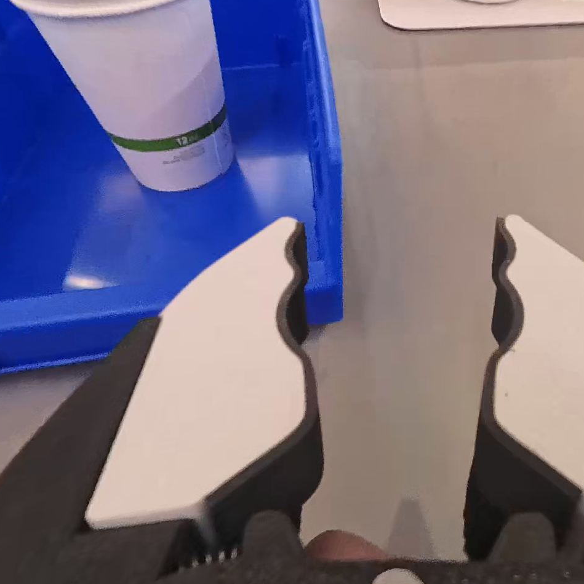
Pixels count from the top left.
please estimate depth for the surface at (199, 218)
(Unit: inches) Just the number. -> 12.1
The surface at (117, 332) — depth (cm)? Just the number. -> 21.6
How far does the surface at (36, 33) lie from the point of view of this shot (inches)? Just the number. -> 15.6
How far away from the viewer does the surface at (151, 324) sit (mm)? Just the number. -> 99
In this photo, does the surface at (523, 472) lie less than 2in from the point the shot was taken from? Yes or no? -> No
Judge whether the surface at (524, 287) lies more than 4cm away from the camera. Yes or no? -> Yes
